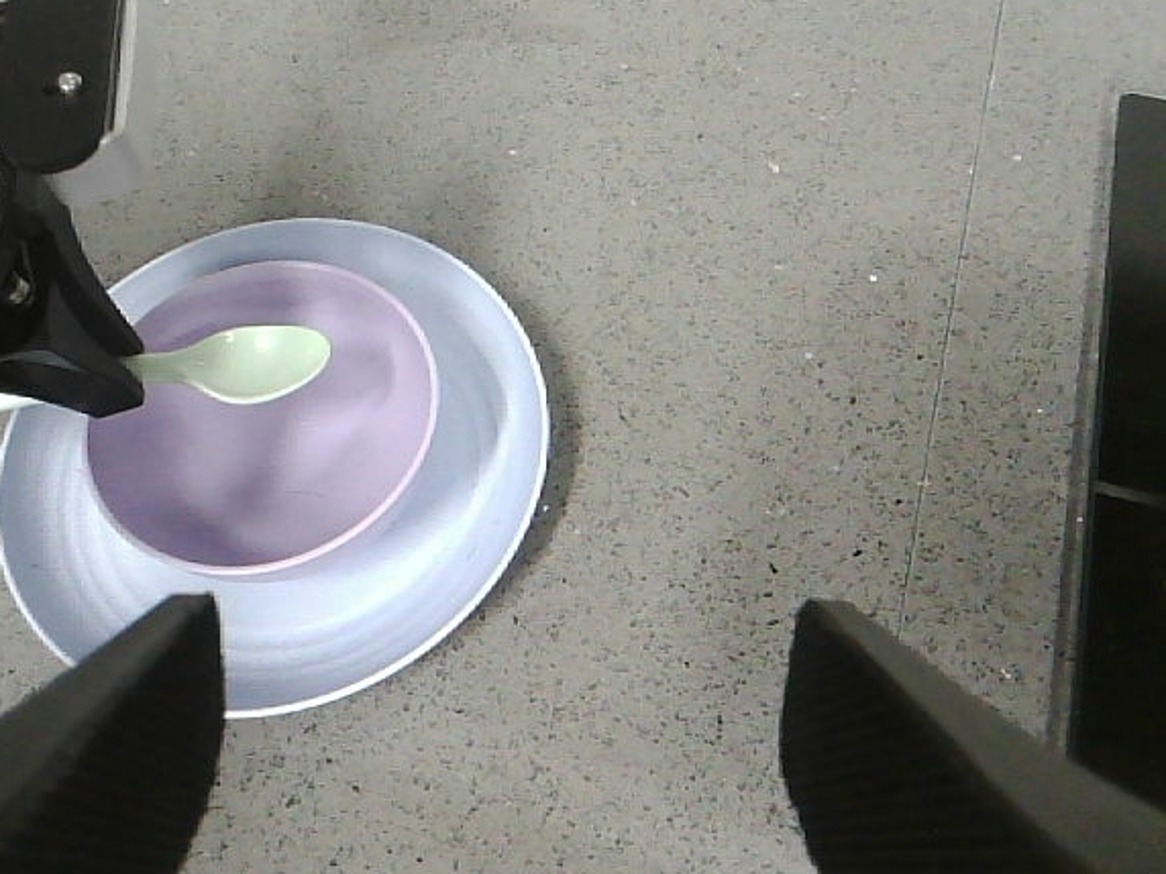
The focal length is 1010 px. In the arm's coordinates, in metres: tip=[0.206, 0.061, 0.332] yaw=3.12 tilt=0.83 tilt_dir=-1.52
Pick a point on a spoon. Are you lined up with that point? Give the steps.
Spoon: at (253, 363)
Where the gripper would land if lowered vertically: (553, 834)
Offset right in the image ≈ -0.116 m
Offset up in the image ≈ 0.167 m
Image right, in the arm's axes = (cos(yaw), sin(yaw)) = (cos(3.12), sin(3.12)) = (-1.000, 0.022)
Image up, in the arm's axes = (-sin(yaw), cos(yaw)) = (-0.022, -1.000)
Move = offset right × image right + offset up × image up = -0.116 × (-1.000, 0.022) + 0.167 × (-0.022, -1.000) = (0.112, -0.170) m
Goal = tip + move = (0.206, 0.061) + (0.112, -0.170) = (0.318, -0.109) m
Length of the move = √(0.112² + (-0.170)²) = 0.204 m
Lined up (within 0.02 m)? 0.204 ≥ 0.02, so no
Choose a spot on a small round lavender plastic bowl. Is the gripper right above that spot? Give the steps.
Small round lavender plastic bowl: at (239, 492)
Where the gripper would land if lowered vertically: (553, 834)
Offset right in the image ≈ -0.126 m
Offset up in the image ≈ 0.126 m
Image right, in the arm's axes = (cos(yaw), sin(yaw)) = (cos(3.12), sin(3.12)) = (-1.000, 0.022)
Image up, in the arm's axes = (-sin(yaw), cos(yaw)) = (-0.022, -1.000)
Move = offset right × image right + offset up × image up = -0.126 × (-1.000, 0.022) + 0.126 × (-0.022, -1.000) = (0.123, -0.129) m
Goal = tip + move = (0.206, 0.061) + (0.123, -0.129) = (0.329, -0.068) m
Length of the move = √(0.123² + (-0.129)²) = 0.178 m
Lined up (within 0.02 m)? 0.178 ≥ 0.02, so no
